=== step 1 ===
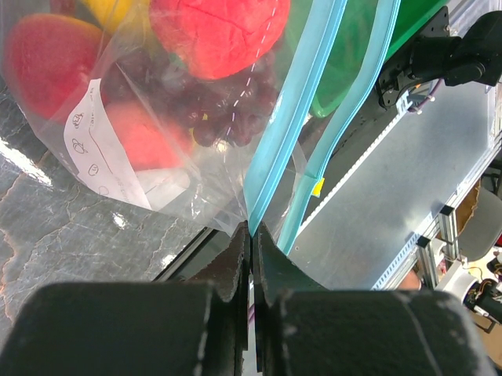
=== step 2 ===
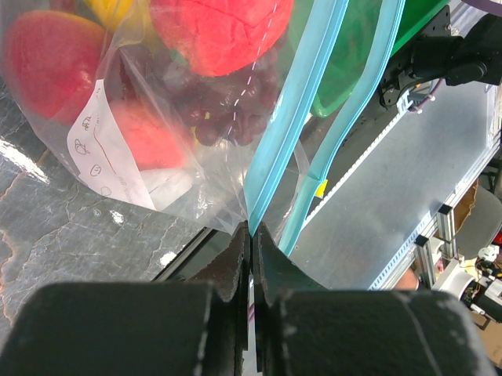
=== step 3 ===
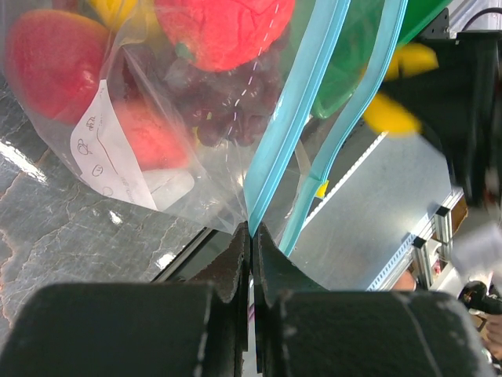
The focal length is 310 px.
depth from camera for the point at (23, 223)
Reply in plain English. Somewhere near 26.8 centimeters.
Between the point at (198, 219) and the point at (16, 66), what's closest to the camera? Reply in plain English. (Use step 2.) The nearer one is the point at (16, 66).
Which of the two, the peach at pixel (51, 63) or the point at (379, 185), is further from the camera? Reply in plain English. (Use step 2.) The point at (379, 185) is more distant.
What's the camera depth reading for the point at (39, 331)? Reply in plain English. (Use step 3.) Approximately 3.0 centimeters.
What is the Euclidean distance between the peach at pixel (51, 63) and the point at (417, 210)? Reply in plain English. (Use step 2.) Around 75.7 centimeters, point to point.
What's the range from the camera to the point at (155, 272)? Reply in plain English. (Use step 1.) That's 37.0 centimeters.
